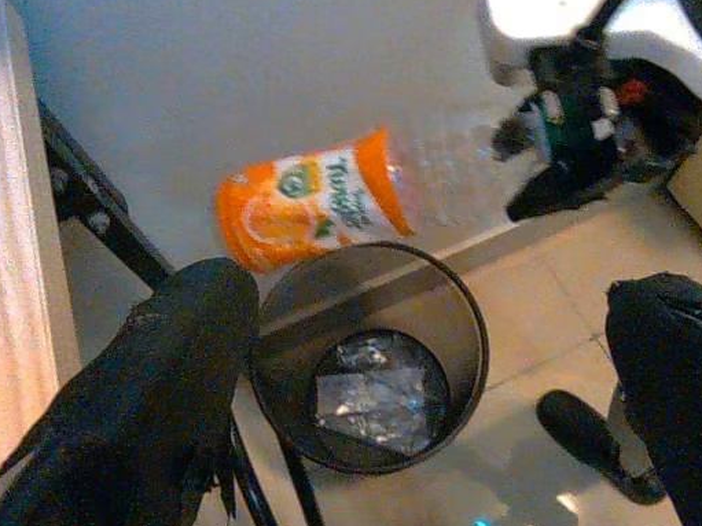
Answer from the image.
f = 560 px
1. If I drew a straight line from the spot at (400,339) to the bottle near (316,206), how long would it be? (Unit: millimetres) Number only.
554
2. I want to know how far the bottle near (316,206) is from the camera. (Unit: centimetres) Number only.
27.3
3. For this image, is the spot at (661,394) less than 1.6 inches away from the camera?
no
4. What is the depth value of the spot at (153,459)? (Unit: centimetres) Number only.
6.6
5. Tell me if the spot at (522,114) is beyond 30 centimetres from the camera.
no
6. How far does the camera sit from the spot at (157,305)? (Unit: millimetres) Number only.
80
